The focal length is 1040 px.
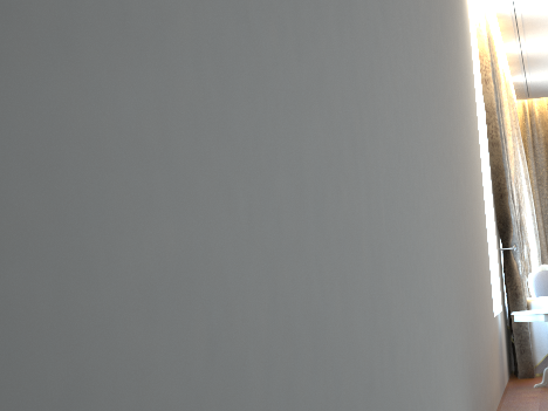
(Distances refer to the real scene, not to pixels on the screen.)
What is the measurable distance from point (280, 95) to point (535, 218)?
46.2 ft

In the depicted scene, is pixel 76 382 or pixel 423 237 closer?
pixel 76 382

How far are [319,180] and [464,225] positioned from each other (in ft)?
15.5

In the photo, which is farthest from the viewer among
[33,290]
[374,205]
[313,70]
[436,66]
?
[436,66]

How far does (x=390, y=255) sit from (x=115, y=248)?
2.57m

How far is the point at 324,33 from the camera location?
3.14 meters

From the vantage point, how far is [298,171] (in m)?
2.67

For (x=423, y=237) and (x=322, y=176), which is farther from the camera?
(x=423, y=237)

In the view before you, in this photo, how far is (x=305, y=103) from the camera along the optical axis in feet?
9.20

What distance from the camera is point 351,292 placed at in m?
3.22

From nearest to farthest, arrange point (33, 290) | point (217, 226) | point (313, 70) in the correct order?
point (33, 290), point (217, 226), point (313, 70)

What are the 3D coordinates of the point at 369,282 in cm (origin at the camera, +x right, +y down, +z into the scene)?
(33, 26, 353)

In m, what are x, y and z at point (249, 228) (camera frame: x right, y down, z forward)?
(-0.05, 0.05, 2.22)

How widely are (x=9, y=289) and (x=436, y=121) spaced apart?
507 centimetres

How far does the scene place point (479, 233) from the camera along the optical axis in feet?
29.2

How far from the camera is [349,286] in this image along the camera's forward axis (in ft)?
10.5

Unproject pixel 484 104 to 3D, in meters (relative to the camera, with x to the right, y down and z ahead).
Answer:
(2.34, -1.12, 11.39)

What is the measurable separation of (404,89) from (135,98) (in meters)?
3.30

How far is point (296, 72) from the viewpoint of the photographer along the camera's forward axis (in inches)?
108

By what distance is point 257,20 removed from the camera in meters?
2.39

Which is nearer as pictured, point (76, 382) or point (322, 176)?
point (76, 382)

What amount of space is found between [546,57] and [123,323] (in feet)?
43.5

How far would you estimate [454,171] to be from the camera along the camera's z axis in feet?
23.2
